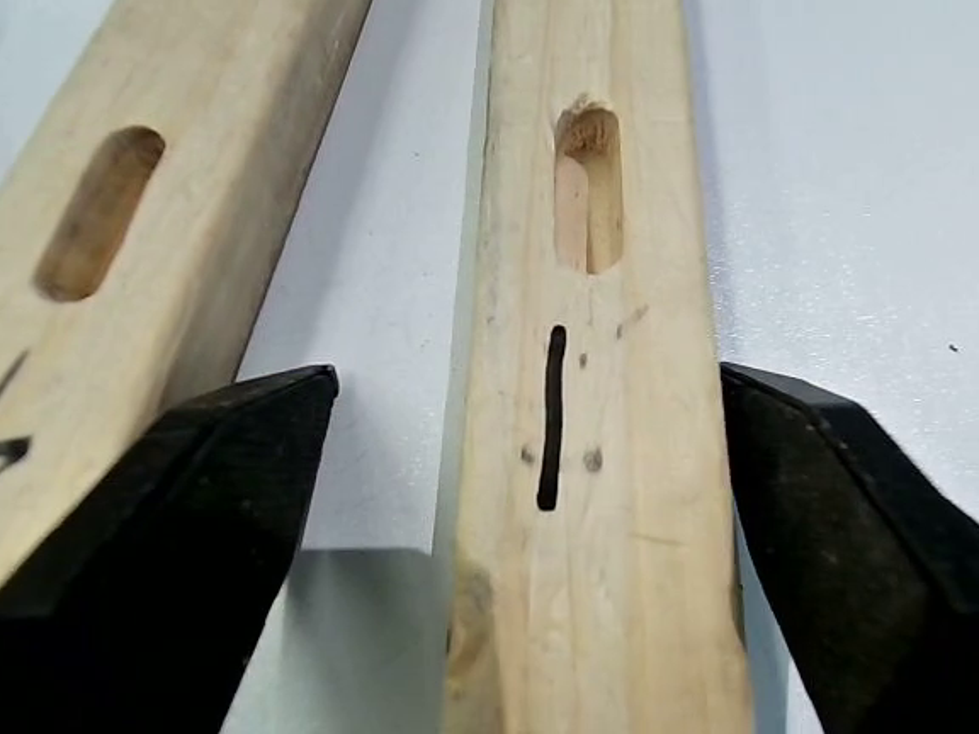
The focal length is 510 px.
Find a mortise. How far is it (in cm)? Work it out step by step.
Location: (87, 240)
Opposite edges: (57, 299), (143, 128)
Span in the image = √((143 - 57)² + (299 - 128)²) = 191 px
True span ≈ 3.6 cm
Distance = focal length × true span / span in the image = 510 × 3.6 / 191 = 9.6 cm
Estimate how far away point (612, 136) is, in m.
0.096
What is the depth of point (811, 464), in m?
0.066
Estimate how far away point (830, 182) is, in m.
0.116
